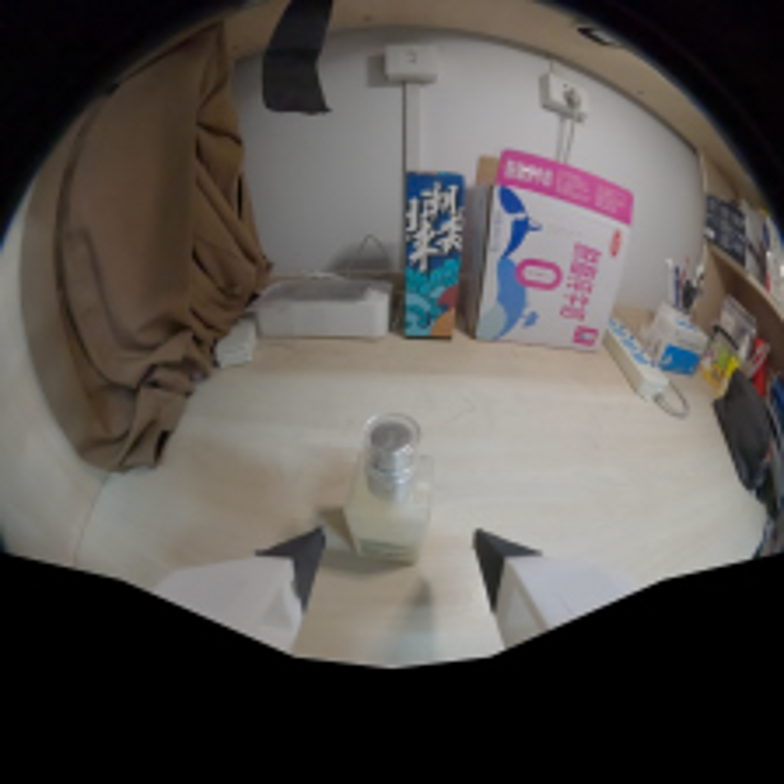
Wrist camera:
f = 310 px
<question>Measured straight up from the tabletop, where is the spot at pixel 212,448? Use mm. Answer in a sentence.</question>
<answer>It's 0 millimetres up.</answer>
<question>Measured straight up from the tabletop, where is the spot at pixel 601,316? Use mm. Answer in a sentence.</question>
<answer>It's 68 millimetres up.</answer>
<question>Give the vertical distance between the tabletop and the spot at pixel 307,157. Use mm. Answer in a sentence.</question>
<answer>Its height is 283 millimetres.</answer>
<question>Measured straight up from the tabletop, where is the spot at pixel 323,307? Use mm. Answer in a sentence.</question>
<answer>It's 51 millimetres up.</answer>
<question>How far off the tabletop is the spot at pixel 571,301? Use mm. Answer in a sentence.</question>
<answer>It's 83 millimetres up.</answer>
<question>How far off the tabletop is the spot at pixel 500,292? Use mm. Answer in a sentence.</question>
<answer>It's 81 millimetres up.</answer>
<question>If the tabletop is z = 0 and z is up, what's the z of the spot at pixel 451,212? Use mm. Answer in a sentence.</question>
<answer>It's 183 millimetres up.</answer>
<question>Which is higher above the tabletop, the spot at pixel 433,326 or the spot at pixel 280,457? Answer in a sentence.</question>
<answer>The spot at pixel 433,326 is higher.</answer>
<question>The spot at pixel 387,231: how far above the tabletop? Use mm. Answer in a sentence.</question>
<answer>It's 126 millimetres up.</answer>
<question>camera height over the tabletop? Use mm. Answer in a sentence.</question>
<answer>It's 218 millimetres up.</answer>
